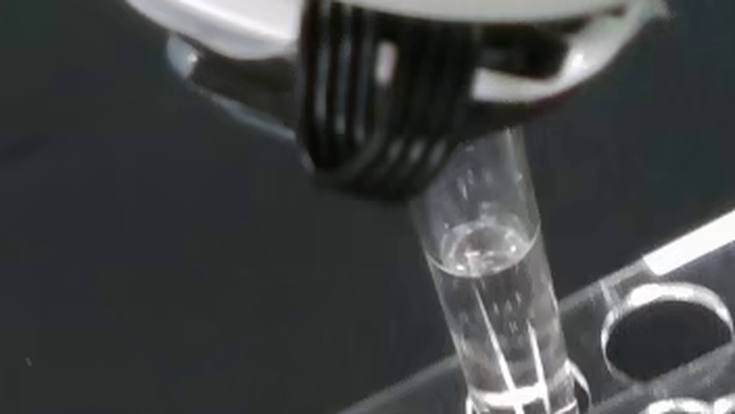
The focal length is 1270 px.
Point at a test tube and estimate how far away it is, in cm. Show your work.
Location: (493, 293)
Endpoints: (443, 310), (551, 287)
Apparent span = √((551 - 443)² + (310 - 287)²) = 110 px
True span ≈ 1.6 cm
Distance = focal length × true span / apparent span = 1270 × 1.6 / 110 = 18.5 cm
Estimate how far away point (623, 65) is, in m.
0.337
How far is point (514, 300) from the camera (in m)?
0.183
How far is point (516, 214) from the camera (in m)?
0.171
